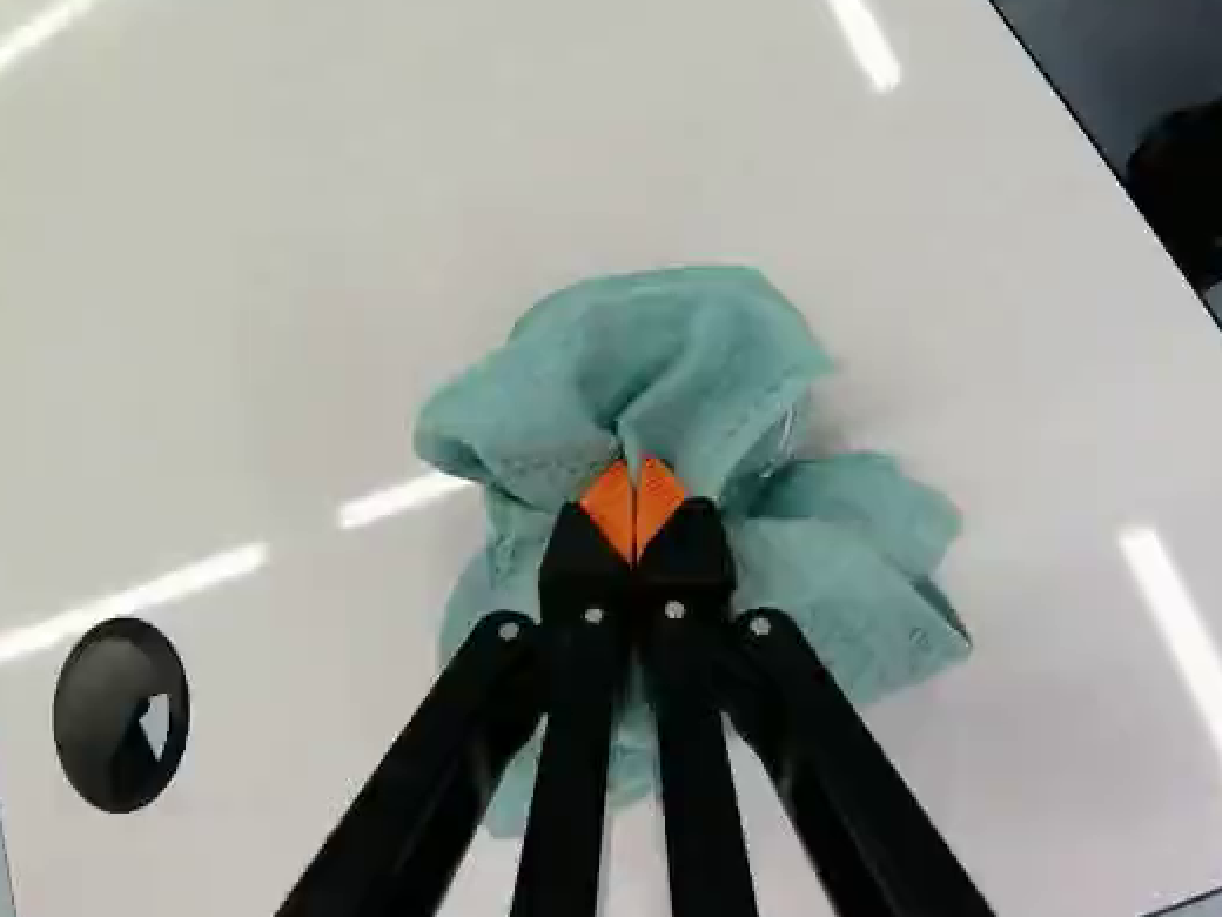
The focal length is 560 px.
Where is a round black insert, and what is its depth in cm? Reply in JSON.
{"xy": [123, 713], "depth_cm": 25.5}
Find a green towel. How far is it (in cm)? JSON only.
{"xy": [668, 353], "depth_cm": 17.5}
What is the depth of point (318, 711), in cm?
23.9
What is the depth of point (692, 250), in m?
0.246
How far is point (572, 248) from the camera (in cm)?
25.7
